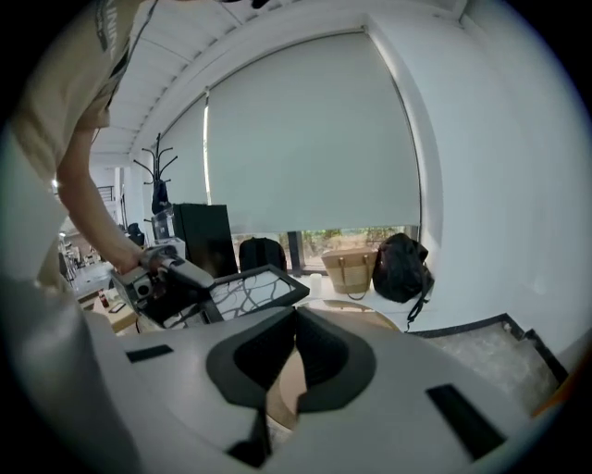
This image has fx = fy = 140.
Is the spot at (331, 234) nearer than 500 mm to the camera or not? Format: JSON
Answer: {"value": false}
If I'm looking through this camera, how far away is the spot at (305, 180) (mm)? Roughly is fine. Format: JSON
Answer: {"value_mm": 854}
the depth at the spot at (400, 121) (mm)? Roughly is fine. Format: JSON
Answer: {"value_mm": 574}
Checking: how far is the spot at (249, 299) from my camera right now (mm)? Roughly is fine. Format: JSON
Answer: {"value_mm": 191}
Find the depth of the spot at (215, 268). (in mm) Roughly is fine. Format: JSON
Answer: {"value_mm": 776}
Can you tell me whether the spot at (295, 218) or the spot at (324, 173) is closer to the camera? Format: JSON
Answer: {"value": "spot at (324, 173)"}
